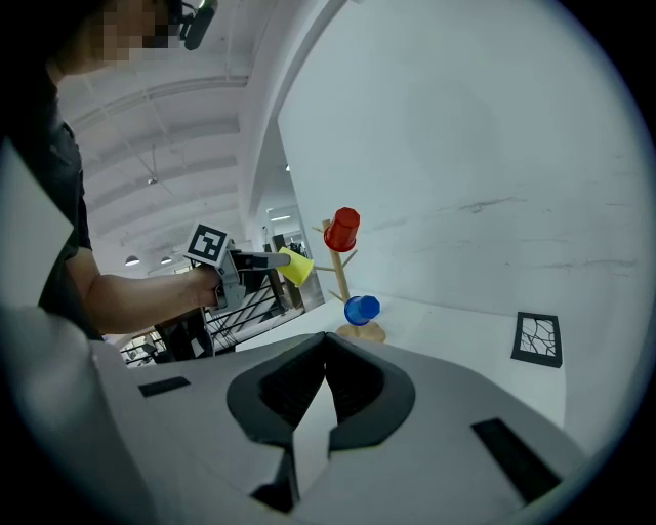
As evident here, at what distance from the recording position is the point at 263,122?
108.2 cm

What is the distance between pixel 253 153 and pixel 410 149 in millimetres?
2005

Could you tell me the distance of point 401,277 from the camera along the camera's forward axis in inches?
21.14

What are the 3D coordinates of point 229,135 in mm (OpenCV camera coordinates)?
(-1891, -2395, 2192)

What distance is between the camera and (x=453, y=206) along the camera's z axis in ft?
1.071

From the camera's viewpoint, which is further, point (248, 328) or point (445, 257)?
point (248, 328)

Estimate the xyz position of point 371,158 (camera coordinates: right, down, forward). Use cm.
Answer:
(15.8, -36.6, 48.6)

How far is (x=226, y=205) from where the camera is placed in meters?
4.329

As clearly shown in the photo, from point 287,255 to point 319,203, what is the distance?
0.624m

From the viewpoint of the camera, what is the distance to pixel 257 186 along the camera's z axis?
7.213ft

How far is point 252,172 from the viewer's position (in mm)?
1913

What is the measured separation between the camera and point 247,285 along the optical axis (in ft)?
0.961

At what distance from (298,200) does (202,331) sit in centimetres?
139.1

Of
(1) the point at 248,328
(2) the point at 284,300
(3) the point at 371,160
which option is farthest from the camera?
(2) the point at 284,300

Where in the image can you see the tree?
(337, 270)

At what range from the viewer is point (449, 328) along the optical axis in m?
0.320

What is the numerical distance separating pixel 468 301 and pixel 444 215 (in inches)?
10.09

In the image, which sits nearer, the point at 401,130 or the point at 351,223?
the point at 351,223
